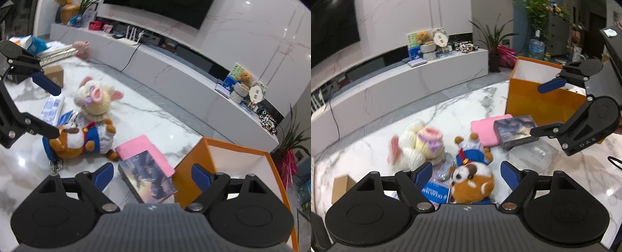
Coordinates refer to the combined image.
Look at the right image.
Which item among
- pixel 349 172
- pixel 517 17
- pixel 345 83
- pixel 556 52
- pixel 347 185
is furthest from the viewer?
pixel 556 52

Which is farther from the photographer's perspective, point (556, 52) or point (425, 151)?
point (556, 52)

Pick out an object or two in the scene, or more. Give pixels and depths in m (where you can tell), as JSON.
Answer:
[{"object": "clear plastic packet", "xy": [538, 153]}, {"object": "small cardboard box", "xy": [340, 186]}, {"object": "blue outfit", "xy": [475, 156], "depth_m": 0.217}, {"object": "blue-and-white packet", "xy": [435, 192], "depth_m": 0.200}, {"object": "container", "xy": [535, 100], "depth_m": 0.276}, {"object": "illustrated box", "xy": [515, 130], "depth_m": 0.266}]

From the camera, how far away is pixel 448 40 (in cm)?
125.0

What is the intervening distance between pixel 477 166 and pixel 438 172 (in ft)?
0.250

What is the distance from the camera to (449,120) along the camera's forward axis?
358 mm

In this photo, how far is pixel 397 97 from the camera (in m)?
1.058

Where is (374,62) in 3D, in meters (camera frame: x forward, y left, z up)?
(1.013, 0.825, 0.599)

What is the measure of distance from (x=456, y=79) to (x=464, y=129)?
1067 mm

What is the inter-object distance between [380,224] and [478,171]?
159 millimetres

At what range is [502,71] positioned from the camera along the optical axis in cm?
152.1

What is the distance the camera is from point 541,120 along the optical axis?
0.986 feet

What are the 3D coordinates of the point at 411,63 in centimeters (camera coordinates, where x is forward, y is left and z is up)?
(109.2, 46.5, 56.5)

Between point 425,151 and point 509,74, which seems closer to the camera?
point 425,151

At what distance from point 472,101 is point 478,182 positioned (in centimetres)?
27.4

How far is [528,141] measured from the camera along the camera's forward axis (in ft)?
0.864

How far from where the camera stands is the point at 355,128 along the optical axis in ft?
3.090

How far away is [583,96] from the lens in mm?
215
